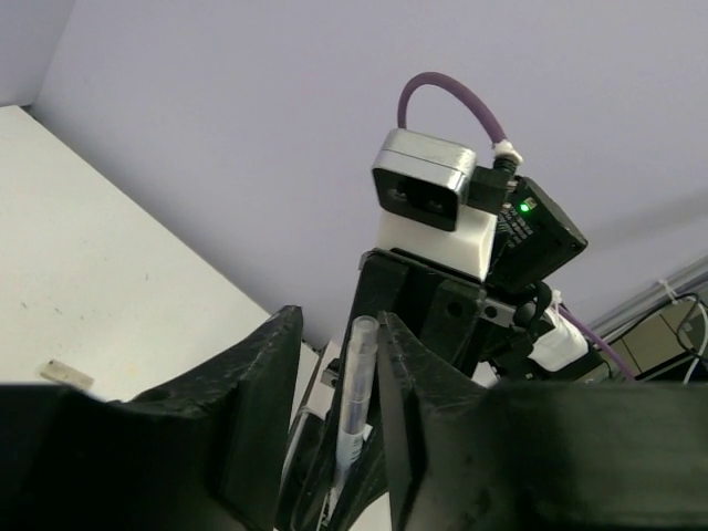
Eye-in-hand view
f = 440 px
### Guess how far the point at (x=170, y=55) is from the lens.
69.7 centimeters.

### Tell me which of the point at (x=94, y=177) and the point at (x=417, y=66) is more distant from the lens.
The point at (x=94, y=177).

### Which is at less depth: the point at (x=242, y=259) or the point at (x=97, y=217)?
The point at (x=97, y=217).

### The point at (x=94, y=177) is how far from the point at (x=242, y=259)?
29.2 centimeters.

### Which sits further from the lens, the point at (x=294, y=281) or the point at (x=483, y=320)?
The point at (x=294, y=281).

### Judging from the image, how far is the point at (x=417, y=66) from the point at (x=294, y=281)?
44.2 centimeters.

